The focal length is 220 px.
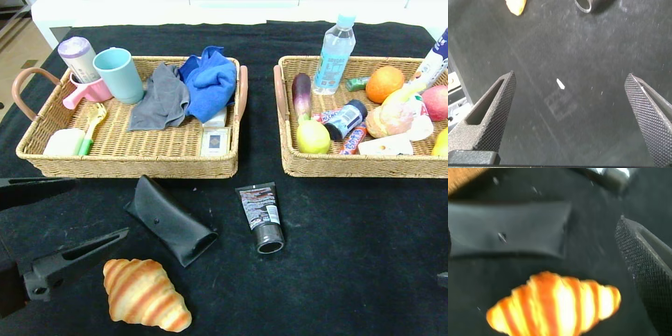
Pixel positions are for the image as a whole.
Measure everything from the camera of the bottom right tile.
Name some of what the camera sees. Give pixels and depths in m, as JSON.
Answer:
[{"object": "croissant", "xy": [554, 309], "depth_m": 0.237}, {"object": "case", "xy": [502, 230], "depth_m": 0.254}]

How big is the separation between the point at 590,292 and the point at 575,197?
0.134 metres

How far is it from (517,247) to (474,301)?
0.278ft

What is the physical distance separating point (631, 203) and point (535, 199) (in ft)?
0.451

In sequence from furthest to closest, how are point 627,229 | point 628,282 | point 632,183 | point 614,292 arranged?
point 632,183
point 628,282
point 614,292
point 627,229

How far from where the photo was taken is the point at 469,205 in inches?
9.73

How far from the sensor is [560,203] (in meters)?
0.274

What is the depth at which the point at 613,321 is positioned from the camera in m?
0.299

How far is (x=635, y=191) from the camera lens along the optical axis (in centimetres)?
34.7

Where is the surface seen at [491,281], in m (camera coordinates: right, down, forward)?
(-0.084, 0.037, 0.271)

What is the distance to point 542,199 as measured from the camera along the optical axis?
309 millimetres

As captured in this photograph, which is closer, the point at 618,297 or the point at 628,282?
the point at 618,297

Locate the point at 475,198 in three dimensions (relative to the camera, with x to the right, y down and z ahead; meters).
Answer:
(-0.113, -0.072, 0.286)

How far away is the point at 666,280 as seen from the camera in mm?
90

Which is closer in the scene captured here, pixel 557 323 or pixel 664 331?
pixel 664 331

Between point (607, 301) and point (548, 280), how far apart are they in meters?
0.073

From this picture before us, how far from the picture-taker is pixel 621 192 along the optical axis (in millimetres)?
341

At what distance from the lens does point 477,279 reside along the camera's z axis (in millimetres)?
267
